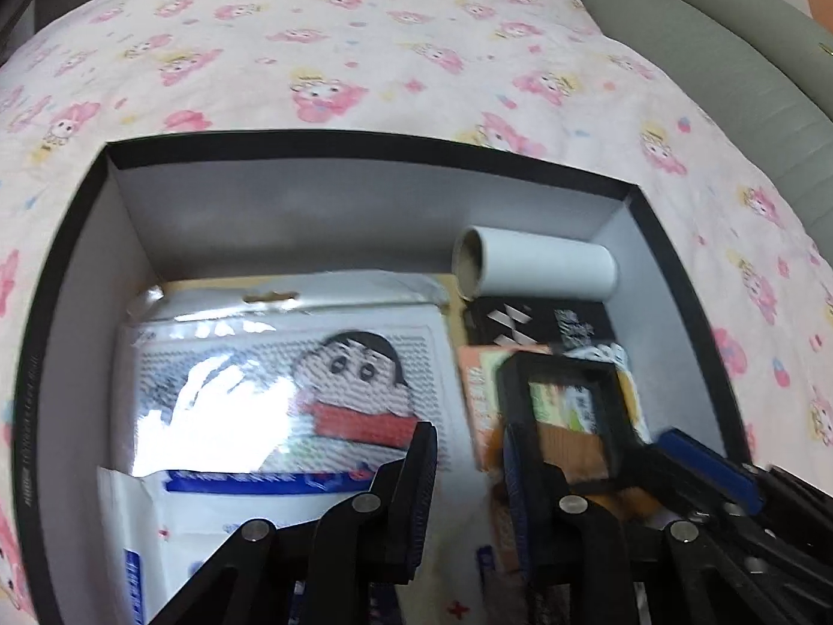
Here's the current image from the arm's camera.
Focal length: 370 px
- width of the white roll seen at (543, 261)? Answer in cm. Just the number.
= 3.7
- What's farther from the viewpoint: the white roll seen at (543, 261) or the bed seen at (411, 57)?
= bed
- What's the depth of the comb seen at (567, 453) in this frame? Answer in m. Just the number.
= 0.170
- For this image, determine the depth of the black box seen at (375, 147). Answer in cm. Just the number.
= 14.0
